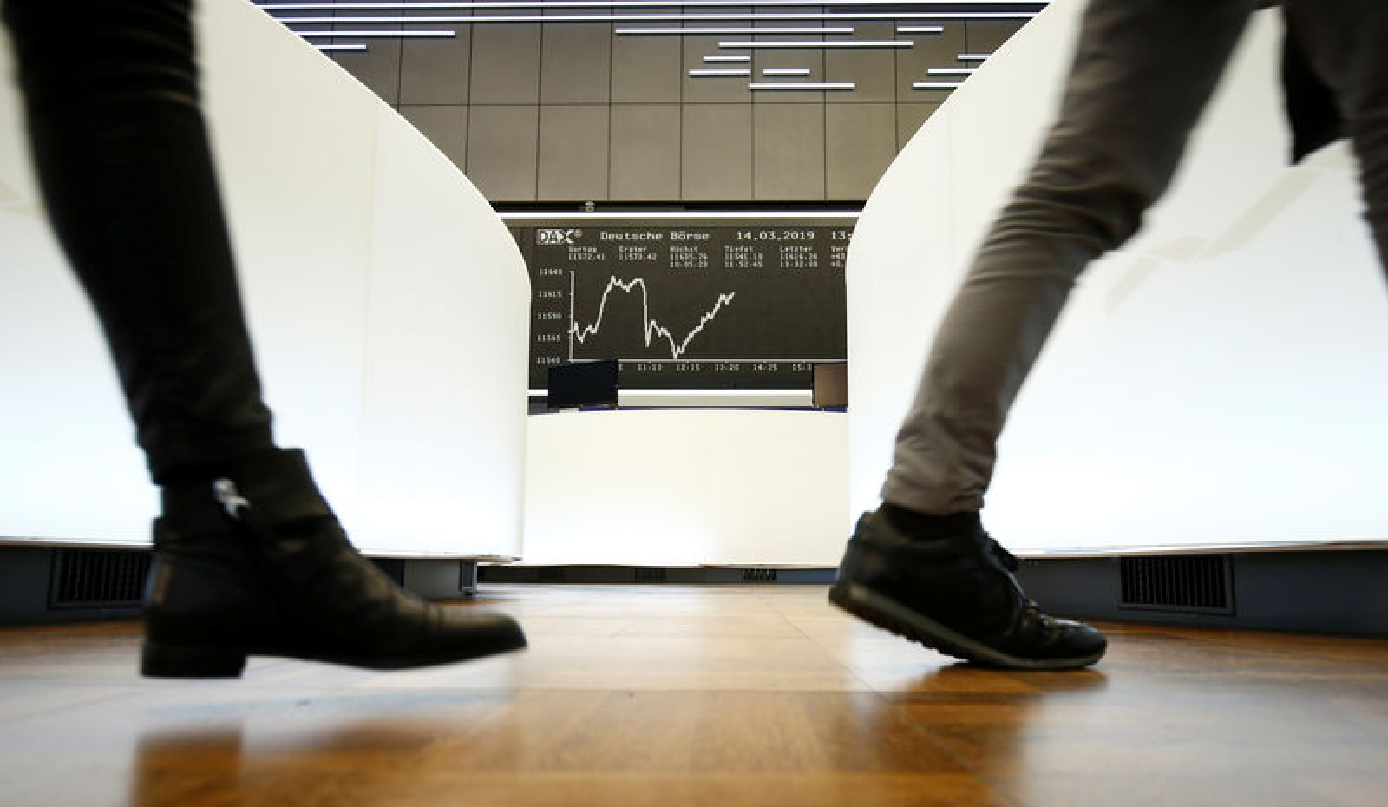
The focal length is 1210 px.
measured depth of the shoe sole at 238,658 (inches): 35.3
the black leather shoe at 287,587 camera range (inches): 35.1
the shoe sole at 238,658 end-to-end length (inches): 11.0
